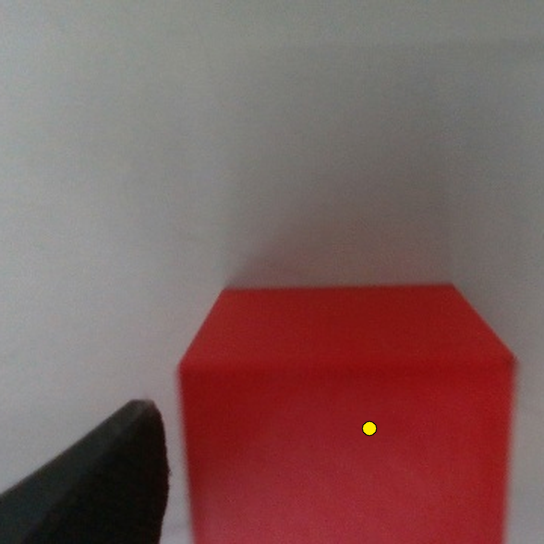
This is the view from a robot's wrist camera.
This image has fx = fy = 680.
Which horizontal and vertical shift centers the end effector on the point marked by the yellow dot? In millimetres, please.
left by 1 mm, then up by 8 mm
